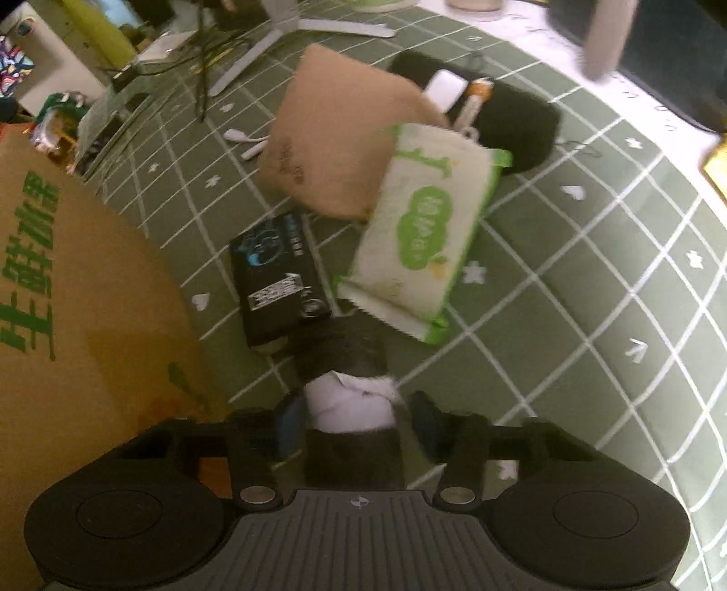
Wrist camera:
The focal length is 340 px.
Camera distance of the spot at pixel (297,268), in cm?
about 17.7 centimetres
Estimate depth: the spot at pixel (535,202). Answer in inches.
about 7.3 inches
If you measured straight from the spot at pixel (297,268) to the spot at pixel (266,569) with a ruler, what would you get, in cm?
about 15.3 centimetres
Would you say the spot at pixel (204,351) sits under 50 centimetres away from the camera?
yes
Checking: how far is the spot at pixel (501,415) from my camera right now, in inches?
about 6.2 inches
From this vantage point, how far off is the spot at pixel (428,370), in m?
about 0.174 metres
